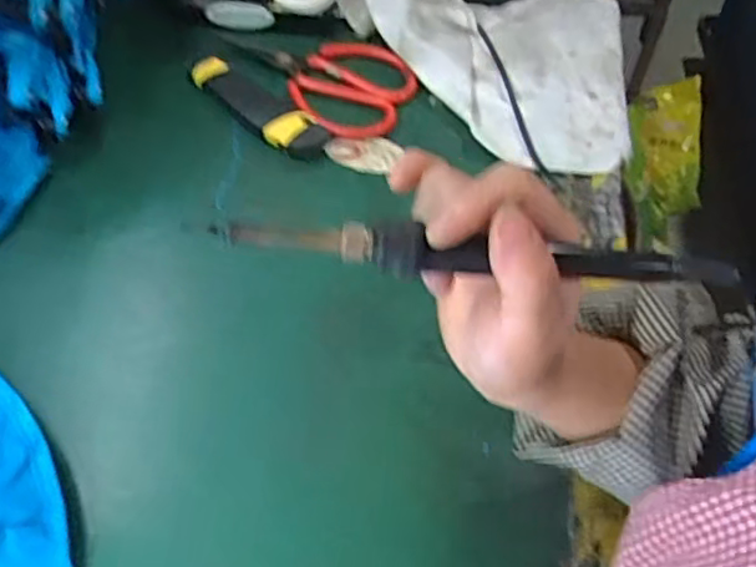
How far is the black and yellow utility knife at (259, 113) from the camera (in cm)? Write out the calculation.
Edge pixels: (193, 65), (322, 154)
Actual size across the line of sight: about 13.5 cm
Apparent size = sqrt((322 - 193)^2 + (154 - 65)^2) = 157 px
Focal length: about 740 px
Distance = focal length * actual size / apparent size = 740 * 13.5 / 157 = 63.6 cm
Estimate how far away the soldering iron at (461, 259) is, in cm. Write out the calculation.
Edge pixels: (222, 238), (718, 262)
Actual size across the line of sight: about 19.0 cm
Apparent size = sqrt((718 - 222)^2 + (262 - 238)^2) = 497 px
Distance = focal length * actual size / apparent size = 740 * 19.0 / 497 = 28.3 cm
